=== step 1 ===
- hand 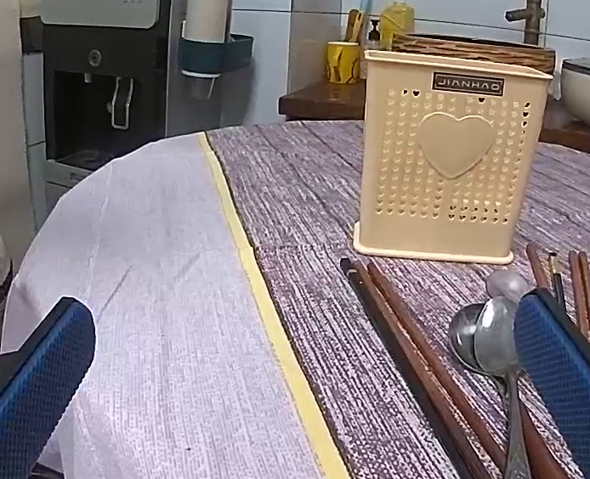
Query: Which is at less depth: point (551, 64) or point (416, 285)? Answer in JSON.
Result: {"estimate": "point (416, 285)"}
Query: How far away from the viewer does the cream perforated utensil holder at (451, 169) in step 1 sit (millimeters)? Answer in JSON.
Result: {"estimate_mm": 374}
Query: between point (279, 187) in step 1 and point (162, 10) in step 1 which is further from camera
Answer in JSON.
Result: {"estimate": "point (162, 10) in step 1"}
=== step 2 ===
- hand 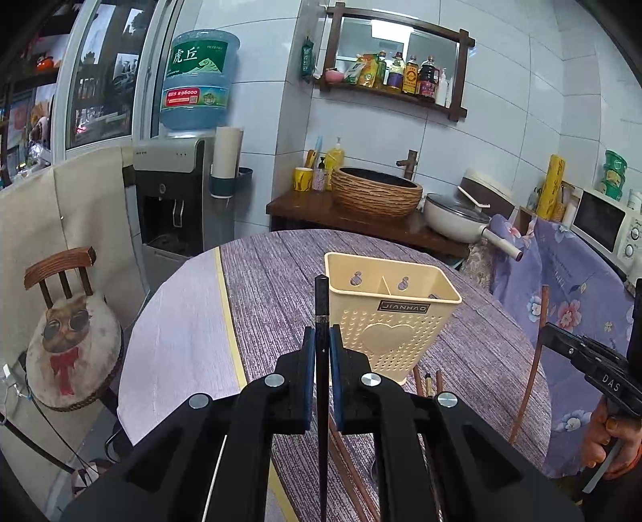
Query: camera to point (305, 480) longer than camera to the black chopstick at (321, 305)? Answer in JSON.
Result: {"estimate": true}
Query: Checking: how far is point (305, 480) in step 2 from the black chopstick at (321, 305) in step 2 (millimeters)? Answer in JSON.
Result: {"estimate_mm": 206}
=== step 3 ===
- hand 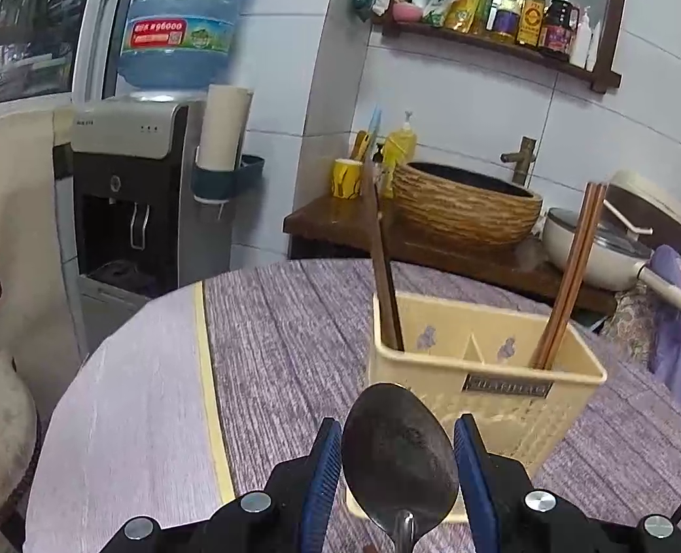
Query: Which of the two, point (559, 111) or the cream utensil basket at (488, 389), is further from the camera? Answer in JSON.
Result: {"estimate": "point (559, 111)"}
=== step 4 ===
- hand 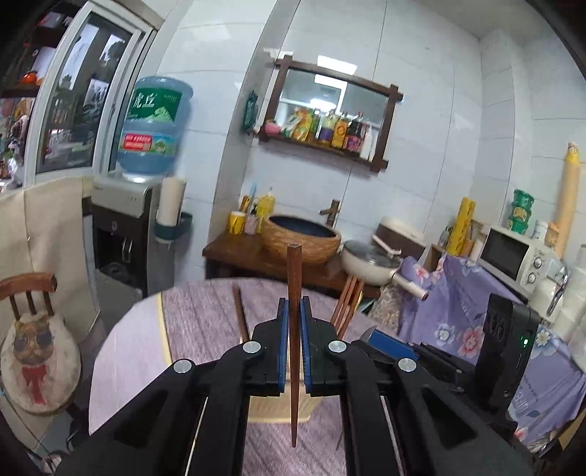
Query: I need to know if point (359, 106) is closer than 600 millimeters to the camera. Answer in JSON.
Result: {"estimate": false}
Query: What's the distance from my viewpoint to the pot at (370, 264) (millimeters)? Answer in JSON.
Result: {"estimate_mm": 888}
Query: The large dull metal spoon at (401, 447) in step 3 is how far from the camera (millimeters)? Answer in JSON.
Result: {"estimate_mm": 104}
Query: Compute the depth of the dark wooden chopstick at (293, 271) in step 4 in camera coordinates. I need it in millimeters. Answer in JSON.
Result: {"estimate_mm": 121}
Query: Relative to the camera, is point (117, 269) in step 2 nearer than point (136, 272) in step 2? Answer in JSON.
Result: {"estimate": true}
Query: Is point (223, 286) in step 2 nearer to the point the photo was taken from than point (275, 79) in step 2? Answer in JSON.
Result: {"estimate": true}
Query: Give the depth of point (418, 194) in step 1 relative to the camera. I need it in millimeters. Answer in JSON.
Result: {"estimate_mm": 389}
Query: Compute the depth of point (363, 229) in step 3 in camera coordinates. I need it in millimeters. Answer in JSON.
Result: {"estimate_mm": 901}
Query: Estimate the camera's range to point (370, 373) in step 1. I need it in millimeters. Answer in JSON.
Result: {"estimate_mm": 282}
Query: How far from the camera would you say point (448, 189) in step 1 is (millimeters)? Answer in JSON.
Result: {"estimate_mm": 384}
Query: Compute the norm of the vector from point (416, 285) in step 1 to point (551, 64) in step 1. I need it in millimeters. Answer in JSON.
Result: {"estimate_mm": 867}
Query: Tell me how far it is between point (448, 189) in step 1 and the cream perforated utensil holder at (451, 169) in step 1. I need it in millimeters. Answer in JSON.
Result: {"estimate_mm": 17}
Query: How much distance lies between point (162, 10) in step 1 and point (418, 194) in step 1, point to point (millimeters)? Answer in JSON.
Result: {"estimate_mm": 697}
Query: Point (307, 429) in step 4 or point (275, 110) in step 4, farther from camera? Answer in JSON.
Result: {"estimate": "point (275, 110) in step 4"}
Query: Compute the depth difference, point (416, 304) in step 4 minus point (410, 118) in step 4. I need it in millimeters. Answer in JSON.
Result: {"estimate_mm": -243}
